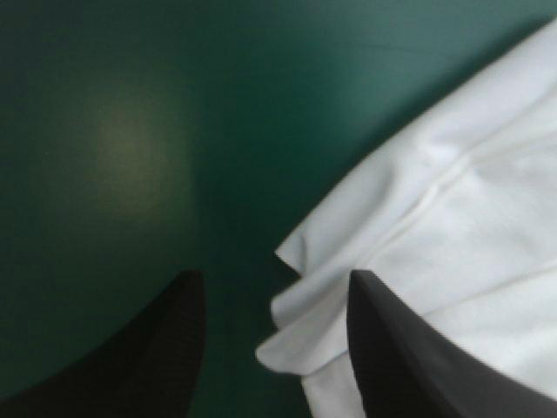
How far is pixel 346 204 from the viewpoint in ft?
0.487

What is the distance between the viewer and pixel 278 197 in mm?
153

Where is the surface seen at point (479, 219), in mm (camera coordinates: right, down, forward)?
(71, 11, 149)

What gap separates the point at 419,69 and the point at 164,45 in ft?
0.271

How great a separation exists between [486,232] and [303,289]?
0.067m

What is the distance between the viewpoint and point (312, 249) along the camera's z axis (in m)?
0.152

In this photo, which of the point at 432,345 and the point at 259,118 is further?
the point at 259,118

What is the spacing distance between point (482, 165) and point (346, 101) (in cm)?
5.0

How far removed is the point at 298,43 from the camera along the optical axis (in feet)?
0.453

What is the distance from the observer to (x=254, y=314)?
0.167m

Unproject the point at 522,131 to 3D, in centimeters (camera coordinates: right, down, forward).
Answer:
(8.0, -1.8, 14.0)

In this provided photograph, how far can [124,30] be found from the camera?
5.52 inches

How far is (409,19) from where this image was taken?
0.134m

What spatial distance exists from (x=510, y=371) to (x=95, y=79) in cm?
18.5

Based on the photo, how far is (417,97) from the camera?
0.141 metres

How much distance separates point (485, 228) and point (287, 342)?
0.080 m

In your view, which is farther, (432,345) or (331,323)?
(331,323)

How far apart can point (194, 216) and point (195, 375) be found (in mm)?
61

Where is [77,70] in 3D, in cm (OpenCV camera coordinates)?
(-6.6, -3.9, 14.5)

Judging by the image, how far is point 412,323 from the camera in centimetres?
8.8
